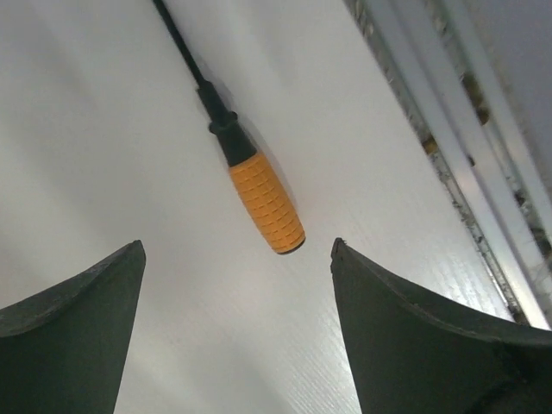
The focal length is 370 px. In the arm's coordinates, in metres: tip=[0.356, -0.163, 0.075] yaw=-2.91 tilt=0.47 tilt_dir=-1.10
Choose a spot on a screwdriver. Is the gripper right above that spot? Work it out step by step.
Screwdriver: at (264, 197)
Going straight down, the gripper lands at: (248, 200)
Error right in the image ~ 0.008 m
Error up in the image ~ 0.002 m
Image right, in the arm's axes = (cos(yaw), sin(yaw)) = (cos(-2.91), sin(-2.91)) = (-0.973, -0.230)
Image up, in the arm's axes = (-sin(yaw), cos(yaw)) = (0.230, -0.973)
Move = error right * image right + error up * image up = 0.008 * (-0.973, -0.230) + 0.002 * (0.230, -0.973) = (-0.007, -0.004) m
Goal = tip + move = (0.356, -0.163) + (-0.007, -0.004) = (0.349, -0.167) m
Length of the move = sqrt((-0.007)**2 + (-0.004)**2) = 0.008 m
Lined up (within 0.02 m)? 0.008 < 0.02, so yes
